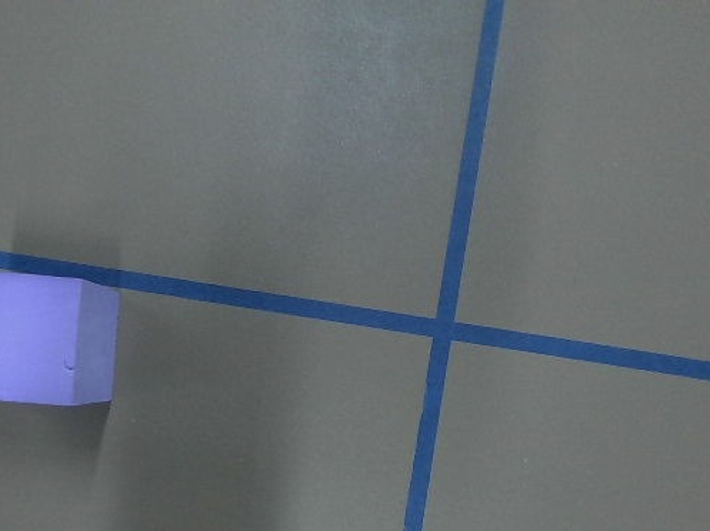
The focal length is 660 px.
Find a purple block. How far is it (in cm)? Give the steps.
Location: (33, 339)
Edge pixels: (28, 401), (38, 275)
Apparent size = √((38 − 28)² + (401 − 275)²) = 126 px
Actual size ≈ 5.9 cm
Distance from the camera = focal length × actual size ÷ apparent size = 660 × 5.9 ÷ 126 = 30.9 cm
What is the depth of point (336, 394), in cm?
36.5
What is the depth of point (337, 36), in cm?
37.1
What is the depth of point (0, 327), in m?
0.311
